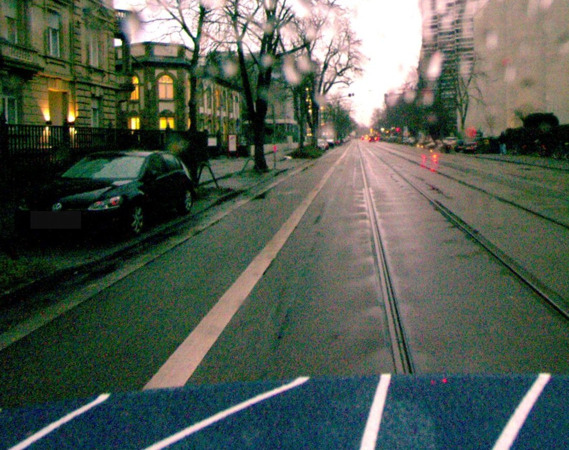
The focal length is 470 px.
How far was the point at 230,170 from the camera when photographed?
25.1 m

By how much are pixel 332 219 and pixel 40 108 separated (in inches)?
764

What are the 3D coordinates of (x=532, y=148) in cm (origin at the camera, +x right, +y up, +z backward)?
(1643, 477, -2822)

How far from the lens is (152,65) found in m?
39.8

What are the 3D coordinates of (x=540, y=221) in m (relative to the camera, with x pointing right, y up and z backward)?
(4.77, -0.02, -8.10)

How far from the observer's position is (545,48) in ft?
141

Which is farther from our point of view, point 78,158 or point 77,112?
point 77,112

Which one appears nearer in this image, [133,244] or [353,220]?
[133,244]

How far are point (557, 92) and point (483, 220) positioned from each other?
123 ft

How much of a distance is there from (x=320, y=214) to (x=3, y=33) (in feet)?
58.8

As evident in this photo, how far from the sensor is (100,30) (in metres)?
28.0

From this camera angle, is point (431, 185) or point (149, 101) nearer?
point (431, 185)

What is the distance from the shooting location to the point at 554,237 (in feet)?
22.3

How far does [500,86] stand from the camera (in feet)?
189

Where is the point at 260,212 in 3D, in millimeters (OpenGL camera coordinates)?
(-445, 309, -11507)

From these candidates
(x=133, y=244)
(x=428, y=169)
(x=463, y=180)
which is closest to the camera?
(x=133, y=244)

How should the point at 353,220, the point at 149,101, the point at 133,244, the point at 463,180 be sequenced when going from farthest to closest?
the point at 149,101 → the point at 463,180 → the point at 353,220 → the point at 133,244

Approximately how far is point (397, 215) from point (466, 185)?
18.7 ft

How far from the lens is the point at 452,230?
25.5 feet

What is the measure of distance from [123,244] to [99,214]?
0.69 m

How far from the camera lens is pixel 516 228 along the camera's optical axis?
7534mm

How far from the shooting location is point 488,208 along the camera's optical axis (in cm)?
962

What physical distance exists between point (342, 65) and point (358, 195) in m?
37.2
